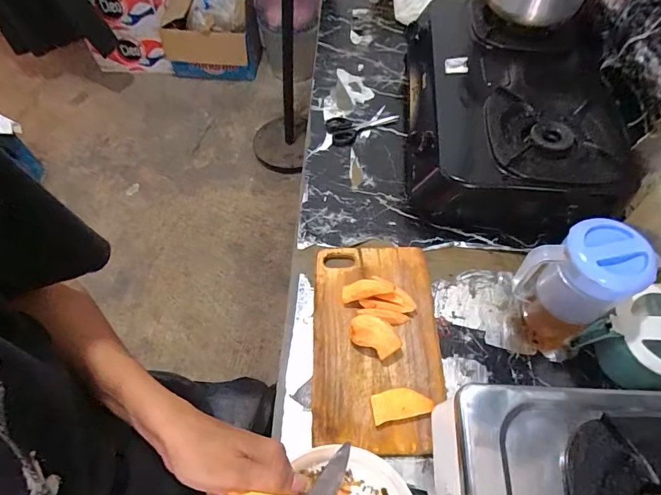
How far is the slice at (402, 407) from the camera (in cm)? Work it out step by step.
Edges: (372, 414), (432, 400)
Real span parallel to the image plane ≈ 8.1 cm
Apparent span = √((432 − 372)² + (414 − 400)²) = 62 px
Focal length ≈ 410 px
Distance = focal length × real span / apparent span = 410 × 8.1 / 62 = 53.6 cm
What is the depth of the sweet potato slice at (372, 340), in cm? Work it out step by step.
Edges: (350, 322), (399, 350)
Real span parallel to the image plane ≈ 7.9 cm
Apparent span = √((399 − 350)² + (350 − 322)²) = 56 px
Distance = focal length × real span / apparent span = 410 × 7.9 / 56 = 57.8 cm
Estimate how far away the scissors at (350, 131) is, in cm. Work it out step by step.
Edges: (325, 124), (399, 119)
Real span parallel to the image plane ≈ 14.9 cm
Apparent span = √((399 − 325)² + (124 − 119)²) = 74 px
Distance = focal length × real span / apparent span = 410 × 14.9 / 74 = 82.6 cm
